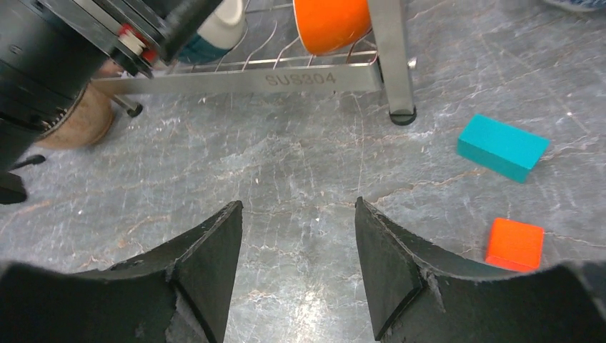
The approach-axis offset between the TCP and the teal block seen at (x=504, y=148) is 2.5 in.
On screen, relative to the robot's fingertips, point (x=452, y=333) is lower.
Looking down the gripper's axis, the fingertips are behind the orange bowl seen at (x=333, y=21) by 6.0 in.
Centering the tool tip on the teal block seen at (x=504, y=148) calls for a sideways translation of 5.5 in to the right.
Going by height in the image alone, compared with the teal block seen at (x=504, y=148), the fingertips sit lower.
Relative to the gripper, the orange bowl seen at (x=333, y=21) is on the right.
